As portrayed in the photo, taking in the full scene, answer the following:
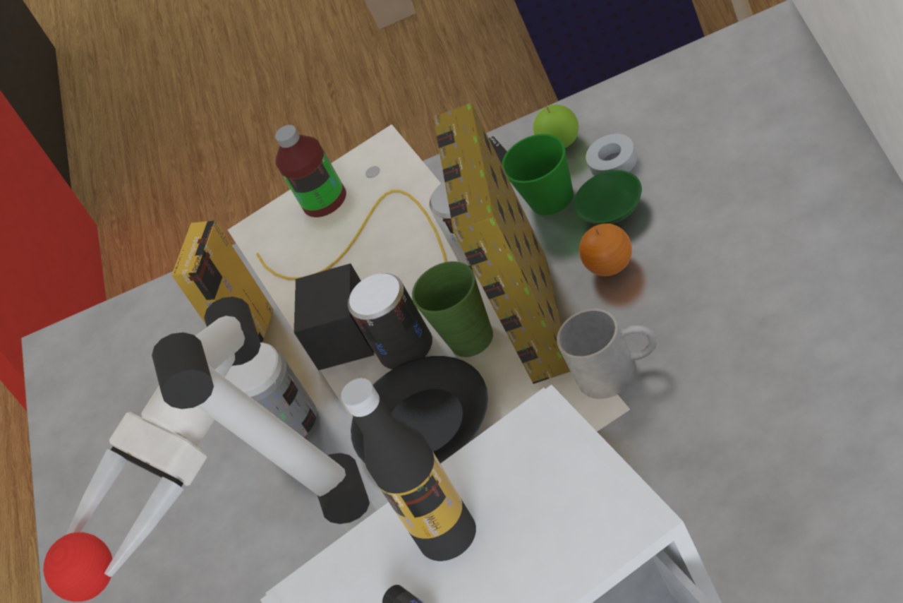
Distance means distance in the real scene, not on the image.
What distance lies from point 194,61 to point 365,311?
224.8cm

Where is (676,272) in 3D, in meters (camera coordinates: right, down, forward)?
(0.276, -0.036, 2.381)

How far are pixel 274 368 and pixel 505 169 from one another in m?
0.411

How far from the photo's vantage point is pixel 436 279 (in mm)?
2397

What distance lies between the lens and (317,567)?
190.9cm

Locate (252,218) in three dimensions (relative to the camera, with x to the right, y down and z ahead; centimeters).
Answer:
(-28.2, -11.7, 273.5)

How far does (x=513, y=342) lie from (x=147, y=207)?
6.750 feet

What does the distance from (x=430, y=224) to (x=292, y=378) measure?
0.332m

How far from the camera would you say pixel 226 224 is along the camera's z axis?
406.4 centimetres

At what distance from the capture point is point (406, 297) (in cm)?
238.2

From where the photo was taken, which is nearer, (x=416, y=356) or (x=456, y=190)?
(x=456, y=190)

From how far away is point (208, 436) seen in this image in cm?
248.4

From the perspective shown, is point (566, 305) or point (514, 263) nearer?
point (514, 263)

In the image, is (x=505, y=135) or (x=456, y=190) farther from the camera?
(x=505, y=135)

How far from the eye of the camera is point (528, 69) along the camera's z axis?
4041 mm

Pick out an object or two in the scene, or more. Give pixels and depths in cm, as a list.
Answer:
- cup (454, 307): 233.0 cm
- box (217, 274): 246.6 cm

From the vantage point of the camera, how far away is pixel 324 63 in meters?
4.306

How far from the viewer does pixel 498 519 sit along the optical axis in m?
1.868
